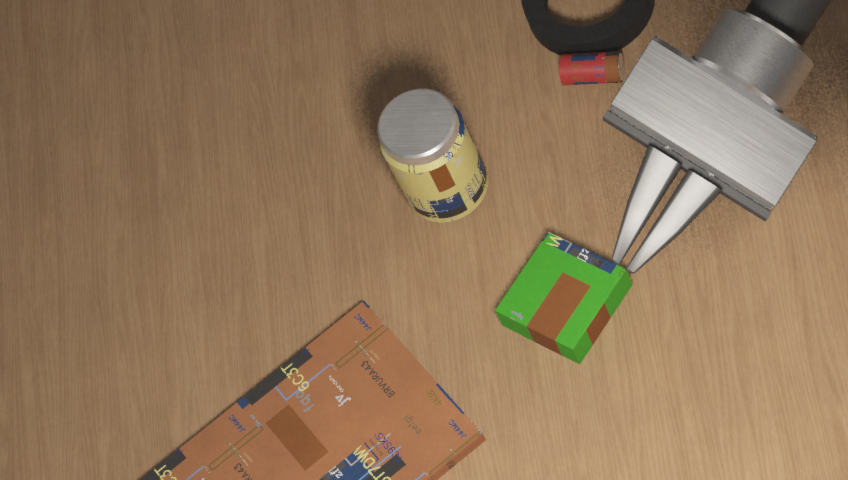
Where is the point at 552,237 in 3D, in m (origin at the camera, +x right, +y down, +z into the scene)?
(0.103, -0.002, 2.110)

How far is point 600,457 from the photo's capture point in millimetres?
2040

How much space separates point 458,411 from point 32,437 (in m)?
0.366

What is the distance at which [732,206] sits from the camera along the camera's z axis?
2.116 meters

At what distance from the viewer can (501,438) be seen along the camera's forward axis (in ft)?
6.790

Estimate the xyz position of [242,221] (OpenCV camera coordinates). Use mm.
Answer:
(-153, -16, 2227)

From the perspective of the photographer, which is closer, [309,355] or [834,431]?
[834,431]

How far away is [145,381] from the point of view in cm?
217.6

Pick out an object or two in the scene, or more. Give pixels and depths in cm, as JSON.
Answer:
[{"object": "jar", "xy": [432, 155], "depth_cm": 208.6}]

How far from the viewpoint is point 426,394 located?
6.855 ft

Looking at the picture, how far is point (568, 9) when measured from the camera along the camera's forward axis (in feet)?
7.369

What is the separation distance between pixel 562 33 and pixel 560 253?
0.695 ft

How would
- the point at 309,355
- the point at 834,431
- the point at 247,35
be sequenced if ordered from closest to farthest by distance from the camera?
the point at 834,431 → the point at 309,355 → the point at 247,35

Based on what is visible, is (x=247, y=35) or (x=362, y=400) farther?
(x=247, y=35)

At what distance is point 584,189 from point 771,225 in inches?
6.28

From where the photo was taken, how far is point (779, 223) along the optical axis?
2.098m

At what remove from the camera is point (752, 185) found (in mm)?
1768

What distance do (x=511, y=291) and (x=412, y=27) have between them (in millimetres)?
299
